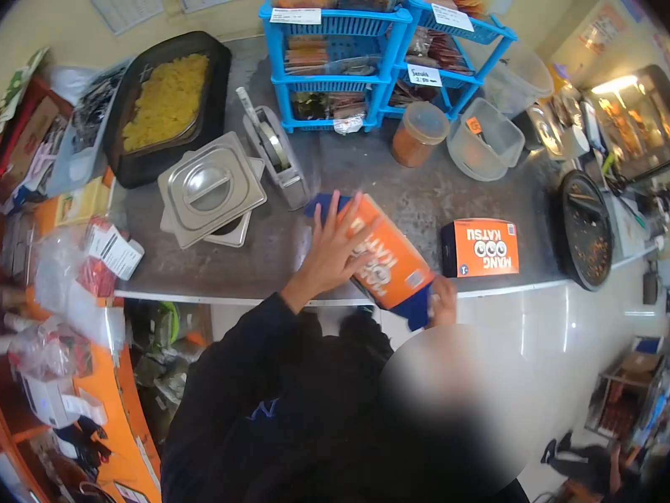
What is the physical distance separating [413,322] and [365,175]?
1.025ft

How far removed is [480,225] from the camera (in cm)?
46.4

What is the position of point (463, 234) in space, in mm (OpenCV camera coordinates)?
(252, -32, 461)

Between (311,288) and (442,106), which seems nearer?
(311,288)

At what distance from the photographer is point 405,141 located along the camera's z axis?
523 millimetres

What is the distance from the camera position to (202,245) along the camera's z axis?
494 mm

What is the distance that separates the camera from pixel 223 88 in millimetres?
531

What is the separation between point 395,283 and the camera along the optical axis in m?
0.391

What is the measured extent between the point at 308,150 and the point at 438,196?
0.302 metres

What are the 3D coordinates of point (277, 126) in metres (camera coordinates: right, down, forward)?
(-0.108, -0.237, 0.441)

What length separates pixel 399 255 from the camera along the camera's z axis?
1.226 feet

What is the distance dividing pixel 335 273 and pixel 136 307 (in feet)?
3.136

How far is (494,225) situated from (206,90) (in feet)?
2.410

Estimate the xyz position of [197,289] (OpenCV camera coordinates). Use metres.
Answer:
(-0.290, 0.081, 0.488)

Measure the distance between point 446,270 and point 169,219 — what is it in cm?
54.4

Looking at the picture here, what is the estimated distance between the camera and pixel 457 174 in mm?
549

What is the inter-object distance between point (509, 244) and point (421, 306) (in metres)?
0.277

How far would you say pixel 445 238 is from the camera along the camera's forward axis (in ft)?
1.649

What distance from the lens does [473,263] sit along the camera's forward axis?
0.455 meters
